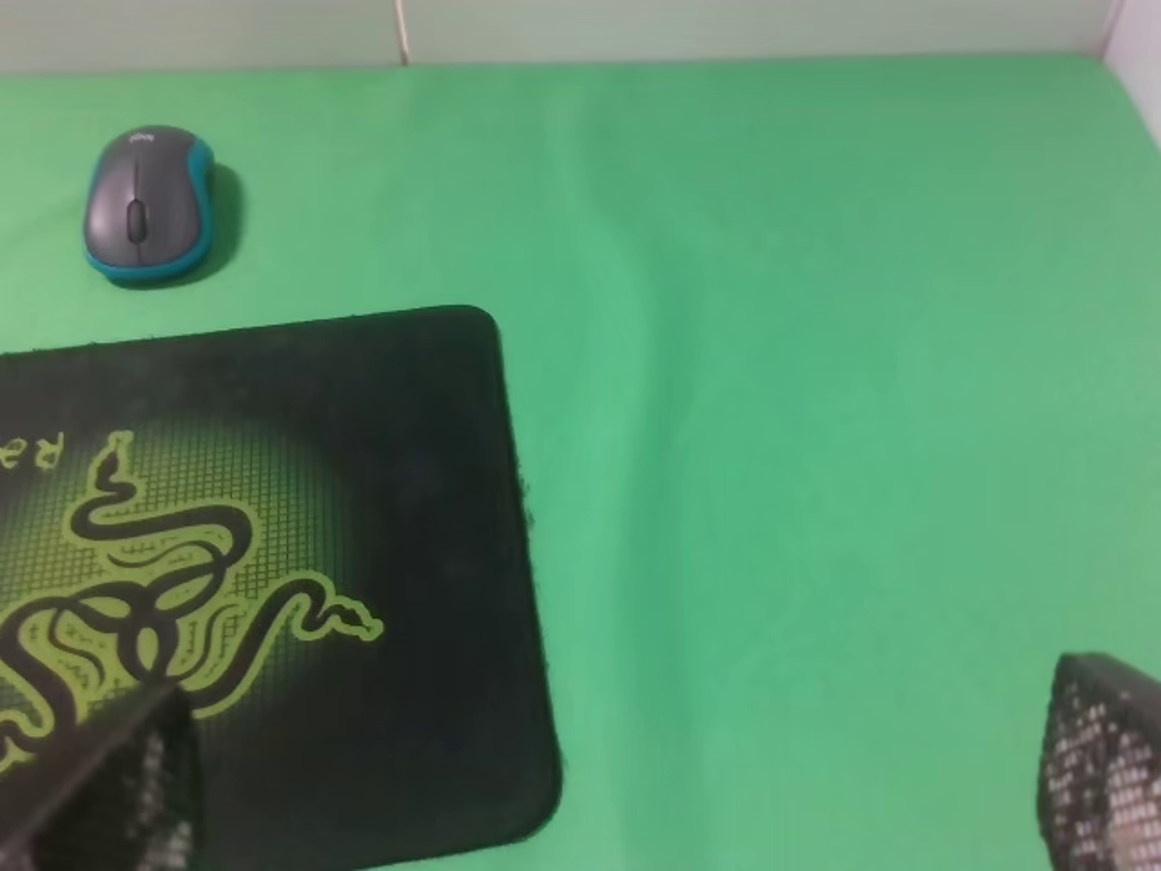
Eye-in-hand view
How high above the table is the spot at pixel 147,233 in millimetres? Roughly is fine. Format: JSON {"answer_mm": 21}
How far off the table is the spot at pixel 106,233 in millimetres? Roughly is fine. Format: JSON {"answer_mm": 21}
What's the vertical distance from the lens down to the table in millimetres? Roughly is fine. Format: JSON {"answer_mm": 356}
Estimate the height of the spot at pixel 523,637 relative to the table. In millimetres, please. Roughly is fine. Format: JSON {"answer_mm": 0}
